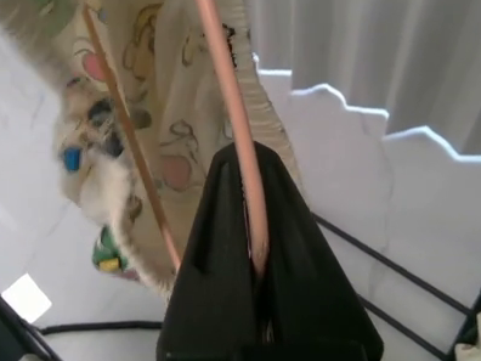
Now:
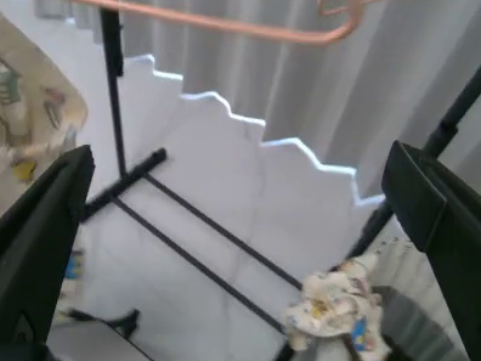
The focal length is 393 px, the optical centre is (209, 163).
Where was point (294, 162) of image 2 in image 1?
[425, 154]
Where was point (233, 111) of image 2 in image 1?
[349, 102]
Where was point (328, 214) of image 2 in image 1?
[476, 214]
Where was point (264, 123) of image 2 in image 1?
[386, 114]
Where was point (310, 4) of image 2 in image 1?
out of view
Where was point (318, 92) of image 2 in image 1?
[454, 76]
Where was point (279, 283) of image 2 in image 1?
[429, 300]
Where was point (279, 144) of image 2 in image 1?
[406, 134]
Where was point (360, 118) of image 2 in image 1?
out of view
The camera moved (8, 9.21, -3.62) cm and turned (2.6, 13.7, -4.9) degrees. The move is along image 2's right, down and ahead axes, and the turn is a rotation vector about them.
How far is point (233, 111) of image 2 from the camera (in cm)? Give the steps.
Same point in image 1: (349, 102)
Lens distortion: small
Without the rotation = (349, 102) rotated by (-2.6, -13.7, 4.9) degrees = (253, 131)
Disparity in x = 253 - 233 = 20 px
Pixels from centre = 253 - 209 = 44 px
Depth = (focal length × move right - pixels from centre × move ahead) / disparity = (393 × 8 - 44 × (-3.62)) / 20 = (3144 - (-159.28)) / 20 = 3303.28 / 20 = 165.2 cm
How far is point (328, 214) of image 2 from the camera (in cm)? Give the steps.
Same point in image 1: (476, 214)
Lens distortion: too large to triangulate
Estimated depth ≈ 135.2 cm
